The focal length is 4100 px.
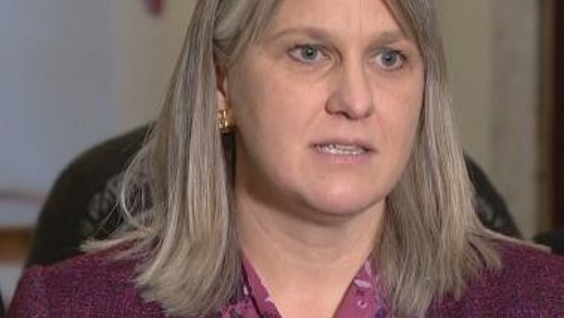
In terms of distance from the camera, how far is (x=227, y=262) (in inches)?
184

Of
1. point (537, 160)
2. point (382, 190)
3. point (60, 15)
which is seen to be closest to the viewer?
point (382, 190)

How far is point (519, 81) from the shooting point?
877cm

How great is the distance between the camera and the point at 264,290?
465cm

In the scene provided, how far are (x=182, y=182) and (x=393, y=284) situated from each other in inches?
11.4

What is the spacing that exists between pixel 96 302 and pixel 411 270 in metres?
0.36

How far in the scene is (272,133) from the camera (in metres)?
4.51

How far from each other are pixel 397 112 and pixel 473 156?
488cm

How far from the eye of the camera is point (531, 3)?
340 inches

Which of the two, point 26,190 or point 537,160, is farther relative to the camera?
point 26,190

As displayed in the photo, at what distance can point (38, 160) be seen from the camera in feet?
54.2

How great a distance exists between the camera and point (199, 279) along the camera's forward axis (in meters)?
4.64

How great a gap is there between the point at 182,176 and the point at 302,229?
0.66 ft

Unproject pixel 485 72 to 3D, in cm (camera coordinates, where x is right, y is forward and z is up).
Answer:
(45, 912, 19)

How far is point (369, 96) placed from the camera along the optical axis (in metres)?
4.43

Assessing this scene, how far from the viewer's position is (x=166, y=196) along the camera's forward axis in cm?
486

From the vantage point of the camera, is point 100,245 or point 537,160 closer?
point 100,245

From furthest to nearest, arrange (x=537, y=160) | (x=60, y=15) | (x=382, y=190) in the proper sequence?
1. (x=60, y=15)
2. (x=537, y=160)
3. (x=382, y=190)

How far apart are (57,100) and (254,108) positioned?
11.8m

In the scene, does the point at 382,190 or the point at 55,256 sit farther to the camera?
the point at 55,256

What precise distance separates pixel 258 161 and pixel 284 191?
2.5 inches

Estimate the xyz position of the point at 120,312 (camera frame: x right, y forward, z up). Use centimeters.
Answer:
(-18, 464, -17)

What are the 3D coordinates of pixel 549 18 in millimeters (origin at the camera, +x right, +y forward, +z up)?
(560, 8578, 294)
